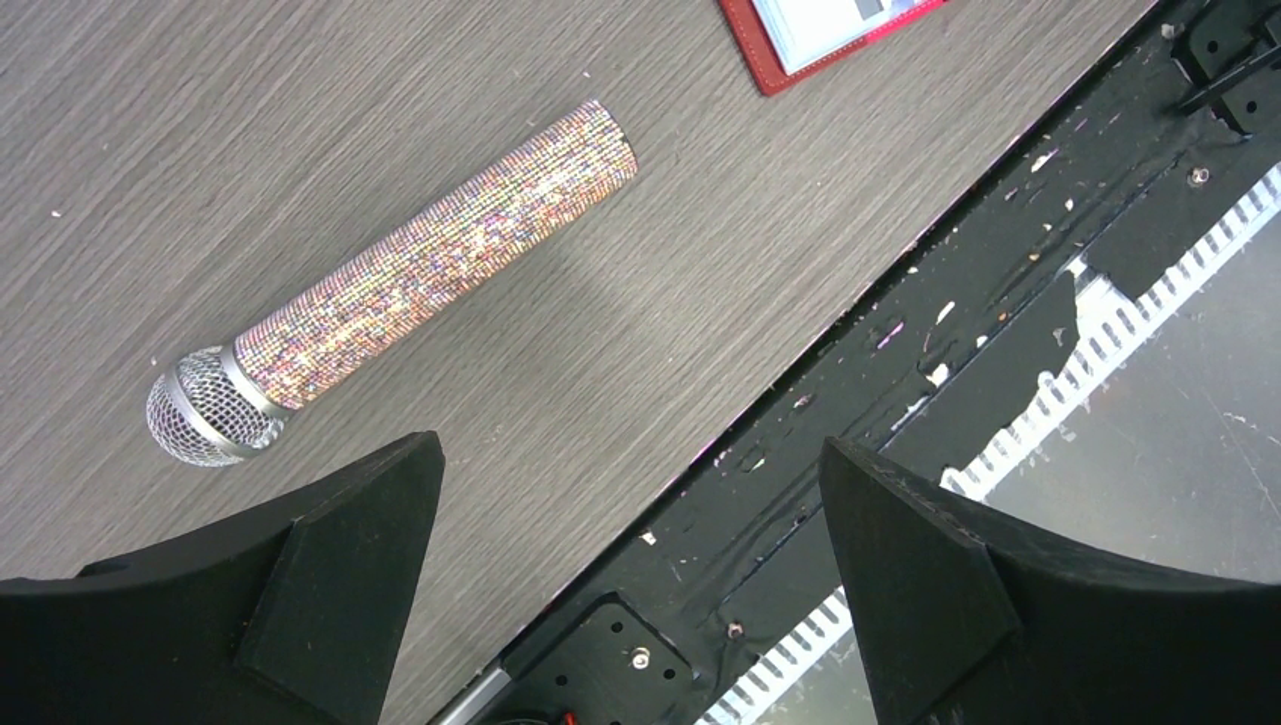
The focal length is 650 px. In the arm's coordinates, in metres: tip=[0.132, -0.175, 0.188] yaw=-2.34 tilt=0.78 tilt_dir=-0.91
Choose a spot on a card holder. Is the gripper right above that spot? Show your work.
Card holder: at (825, 32)
Spot straight below the gripper: (582, 364)
Offset right in the picture ≈ 0.116 m
Offset up in the picture ≈ 0.159 m
Picture right, in the arm's axes = (cos(yaw), sin(yaw)) = (cos(-2.34), sin(-2.34)) = (-0.696, -0.718)
Picture up, in the arm's axes = (-sin(yaw), cos(yaw)) = (0.718, -0.696)
Move = offset right · picture right + offset up · picture up = 0.116 · (-0.696, -0.718) + 0.159 · (0.718, -0.696) = (0.033, -0.194) m
New position = tip + move = (0.132, -0.175) + (0.033, -0.194) = (0.165, -0.369) m
Length of the move = √(0.033² + (-0.194)²) = 0.197 m
Lined up (within 0.02 m)? 0.197 ≥ 0.02, so no
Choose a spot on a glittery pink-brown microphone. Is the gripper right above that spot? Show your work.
Glittery pink-brown microphone: at (408, 280)
Spot straight below the gripper: (582, 364)
Offset right in the picture ≈ -0.074 m
Offset up in the picture ≈ 0.040 m
Picture right, in the arm's axes = (cos(yaw), sin(yaw)) = (cos(-2.34), sin(-2.34)) = (-0.696, -0.718)
Picture up, in the arm's axes = (-sin(yaw), cos(yaw)) = (0.718, -0.696)
Move = offset right · picture right + offset up · picture up = -0.074 · (-0.696, -0.718) + 0.040 · (0.718, -0.696) = (0.080, 0.025) m
New position = tip + move = (0.132, -0.175) + (0.080, 0.025) = (0.212, -0.150) m
Length of the move = √(0.080² + 0.025²) = 0.084 m
Lined up (within 0.02 m)? 0.084 ≥ 0.02, so no
